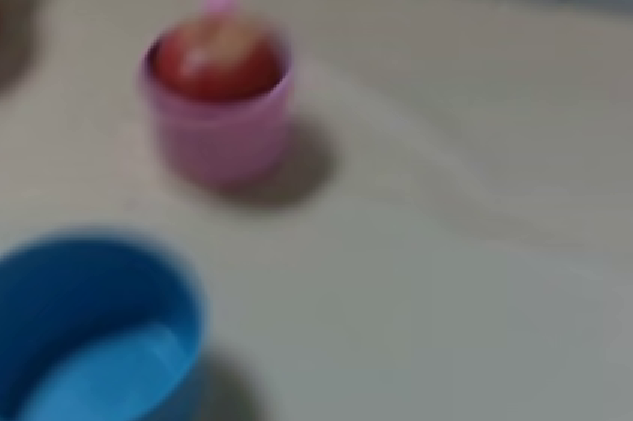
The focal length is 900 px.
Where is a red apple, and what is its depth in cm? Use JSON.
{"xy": [216, 57], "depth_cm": 48.7}
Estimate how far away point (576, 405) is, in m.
0.424
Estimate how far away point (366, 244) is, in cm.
49.1
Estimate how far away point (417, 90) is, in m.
0.575
